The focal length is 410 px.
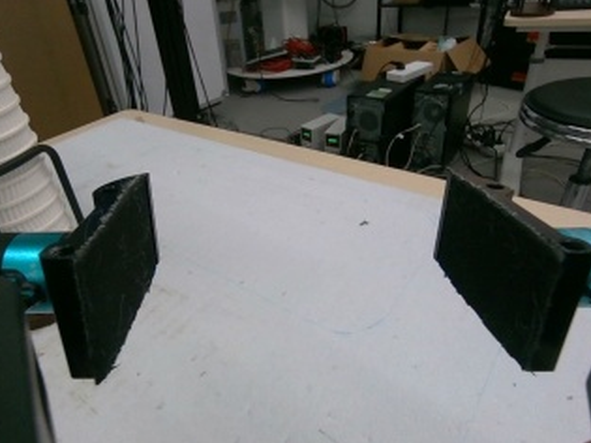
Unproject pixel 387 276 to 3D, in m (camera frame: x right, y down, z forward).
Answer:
(0.072, 0.044, 0.330)

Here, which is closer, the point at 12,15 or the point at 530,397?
the point at 530,397

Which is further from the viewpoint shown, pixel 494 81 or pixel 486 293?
pixel 494 81

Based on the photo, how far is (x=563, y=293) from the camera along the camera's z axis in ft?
0.245

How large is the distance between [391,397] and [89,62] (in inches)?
82.88

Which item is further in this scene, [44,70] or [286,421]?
[44,70]

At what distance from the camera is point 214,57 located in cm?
239.8

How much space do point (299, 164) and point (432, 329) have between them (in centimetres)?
27.8

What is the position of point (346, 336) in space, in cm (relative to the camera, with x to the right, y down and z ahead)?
(3.4, 7.9, 28.3)

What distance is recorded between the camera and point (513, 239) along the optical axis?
84mm

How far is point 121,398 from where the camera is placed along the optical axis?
0.250 metres

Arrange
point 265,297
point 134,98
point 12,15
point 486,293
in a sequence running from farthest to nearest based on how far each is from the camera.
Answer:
point 12,15
point 134,98
point 265,297
point 486,293

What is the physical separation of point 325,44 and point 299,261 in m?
3.113

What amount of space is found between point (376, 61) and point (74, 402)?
2663mm

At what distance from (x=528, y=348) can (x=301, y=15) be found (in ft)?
10.971

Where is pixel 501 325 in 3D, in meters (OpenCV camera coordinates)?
(0.043, 0.022, 0.088)

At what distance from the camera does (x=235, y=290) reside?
0.327 metres

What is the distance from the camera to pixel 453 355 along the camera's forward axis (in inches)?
10.56

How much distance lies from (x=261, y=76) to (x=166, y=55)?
1.524 metres

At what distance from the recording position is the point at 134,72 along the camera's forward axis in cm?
127.8

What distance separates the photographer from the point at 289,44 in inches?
115.82

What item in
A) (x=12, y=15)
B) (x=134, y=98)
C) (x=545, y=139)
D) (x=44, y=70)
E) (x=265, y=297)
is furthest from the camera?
(x=44, y=70)

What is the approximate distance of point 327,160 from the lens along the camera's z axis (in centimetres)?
53.4
